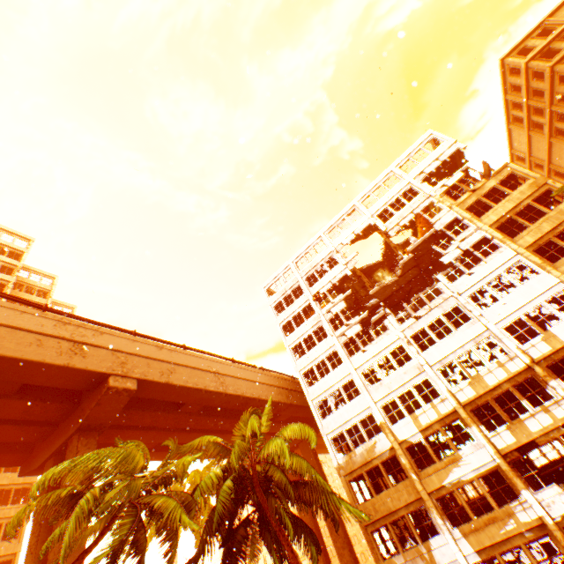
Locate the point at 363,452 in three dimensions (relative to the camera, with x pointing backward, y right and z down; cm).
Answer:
(-2092, 605, 1265)

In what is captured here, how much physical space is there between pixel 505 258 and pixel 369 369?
13729 millimetres

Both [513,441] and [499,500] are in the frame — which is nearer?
[513,441]

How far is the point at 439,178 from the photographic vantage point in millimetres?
29375

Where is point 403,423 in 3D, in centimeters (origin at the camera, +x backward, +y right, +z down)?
(-2017, 867, 1012)

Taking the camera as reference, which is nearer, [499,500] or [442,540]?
[442,540]

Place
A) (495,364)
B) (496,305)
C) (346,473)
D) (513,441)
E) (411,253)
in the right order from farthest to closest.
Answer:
1. (411,253)
2. (346,473)
3. (496,305)
4. (495,364)
5. (513,441)

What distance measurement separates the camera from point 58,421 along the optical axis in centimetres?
1842

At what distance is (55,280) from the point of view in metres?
44.3

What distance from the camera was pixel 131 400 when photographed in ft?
66.0

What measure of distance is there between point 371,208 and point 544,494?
24.6 metres

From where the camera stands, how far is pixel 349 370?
24.1 m

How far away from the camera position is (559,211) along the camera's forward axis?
1928 centimetres

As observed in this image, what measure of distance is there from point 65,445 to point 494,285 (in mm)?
32468

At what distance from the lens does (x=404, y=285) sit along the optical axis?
29.6 metres

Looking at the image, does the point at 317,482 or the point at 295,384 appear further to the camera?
the point at 295,384

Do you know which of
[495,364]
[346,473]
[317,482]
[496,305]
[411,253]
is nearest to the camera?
[317,482]

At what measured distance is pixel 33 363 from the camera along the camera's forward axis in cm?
1416

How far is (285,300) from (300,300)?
3.68m

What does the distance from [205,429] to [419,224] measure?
1138 inches

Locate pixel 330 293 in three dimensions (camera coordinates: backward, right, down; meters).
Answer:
(-31.23, 5.32, 1.22)

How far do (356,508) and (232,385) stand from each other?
1315cm

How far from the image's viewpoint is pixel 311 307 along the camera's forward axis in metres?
31.9
